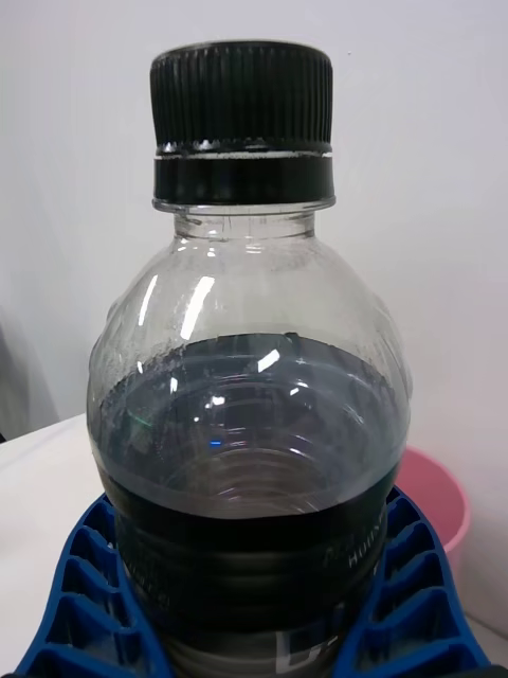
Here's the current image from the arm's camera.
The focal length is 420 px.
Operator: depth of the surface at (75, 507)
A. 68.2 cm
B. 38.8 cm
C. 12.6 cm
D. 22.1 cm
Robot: A
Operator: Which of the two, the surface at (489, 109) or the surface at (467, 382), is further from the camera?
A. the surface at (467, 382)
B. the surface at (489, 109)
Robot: A
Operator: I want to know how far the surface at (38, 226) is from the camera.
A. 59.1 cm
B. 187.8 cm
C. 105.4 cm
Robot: C
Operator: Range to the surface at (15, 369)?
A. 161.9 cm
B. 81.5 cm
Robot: A
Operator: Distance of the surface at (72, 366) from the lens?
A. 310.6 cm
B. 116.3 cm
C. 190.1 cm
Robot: B
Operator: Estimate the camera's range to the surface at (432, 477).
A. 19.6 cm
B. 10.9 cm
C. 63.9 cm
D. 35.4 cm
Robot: D
